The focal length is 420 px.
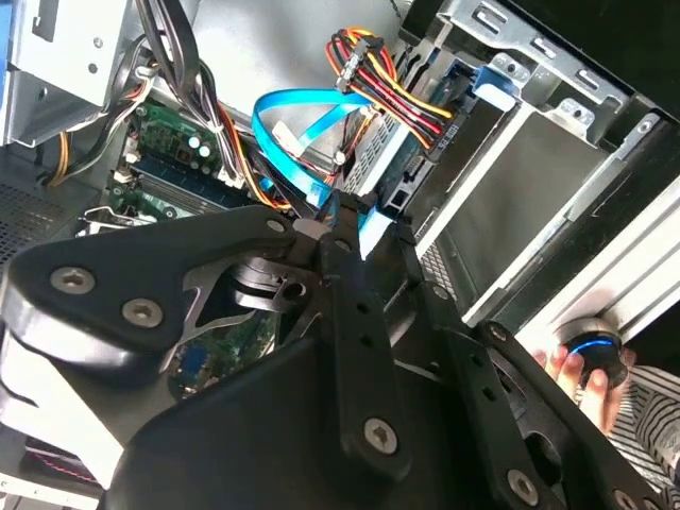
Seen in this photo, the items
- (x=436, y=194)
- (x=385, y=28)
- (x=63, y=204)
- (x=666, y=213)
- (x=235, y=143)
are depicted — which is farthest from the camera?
(x=666, y=213)

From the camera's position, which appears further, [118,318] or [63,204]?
[63,204]

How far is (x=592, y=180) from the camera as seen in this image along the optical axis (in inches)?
7.00

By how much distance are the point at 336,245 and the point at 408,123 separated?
0.086m

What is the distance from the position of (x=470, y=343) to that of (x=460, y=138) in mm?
113

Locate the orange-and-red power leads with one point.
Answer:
[379, 87]

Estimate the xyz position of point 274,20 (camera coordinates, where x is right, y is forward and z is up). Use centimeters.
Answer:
(-4.4, 29.4, 16.3)

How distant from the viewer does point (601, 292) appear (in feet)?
1.398

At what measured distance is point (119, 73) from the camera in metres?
0.229

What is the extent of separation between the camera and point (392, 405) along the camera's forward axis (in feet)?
0.229

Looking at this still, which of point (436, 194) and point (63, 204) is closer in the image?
point (436, 194)

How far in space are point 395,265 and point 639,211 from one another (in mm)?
122

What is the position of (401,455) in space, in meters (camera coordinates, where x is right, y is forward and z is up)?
(0.009, 0.062, -0.030)

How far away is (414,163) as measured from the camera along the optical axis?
190mm

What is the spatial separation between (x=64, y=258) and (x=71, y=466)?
314mm

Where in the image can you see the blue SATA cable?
(309,175)

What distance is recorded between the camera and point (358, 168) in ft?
0.769

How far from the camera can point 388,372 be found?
77 millimetres

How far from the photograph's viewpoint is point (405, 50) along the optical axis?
255mm
